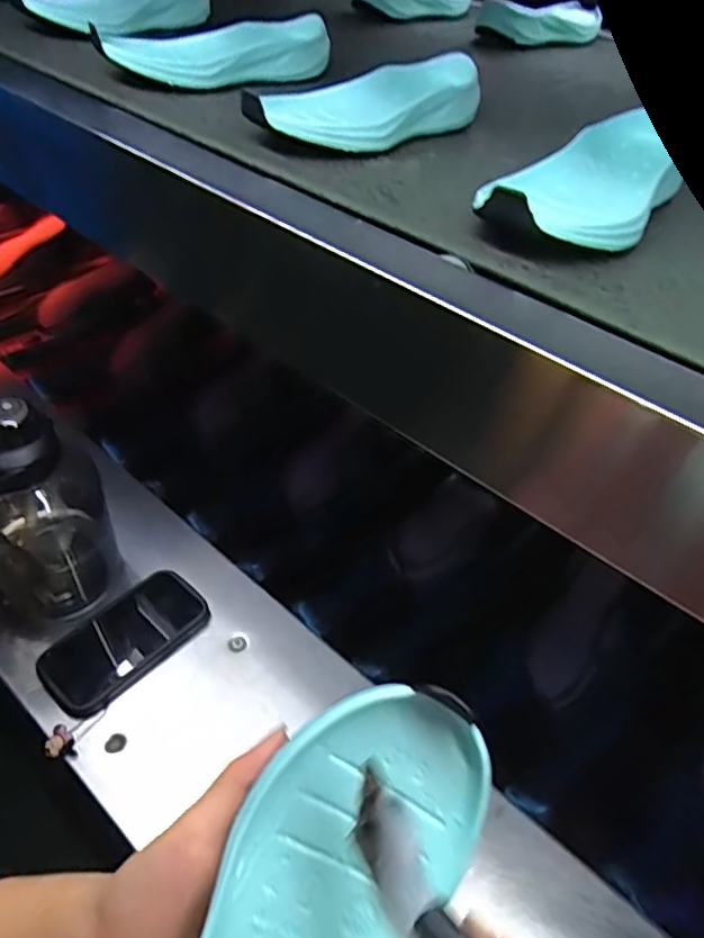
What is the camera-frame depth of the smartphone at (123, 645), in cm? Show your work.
Edges: (52, 697), (191, 586)
Actual size across the line of sight ≈ 17.5 cm
Apparent size = √((191 - 52)² + (697 - 586)²) = 178 px
Focal length ≈ 650 px
Depth = focal length · actual size / apparent size = 650 · 17.5 / 178 = 63.9 cm
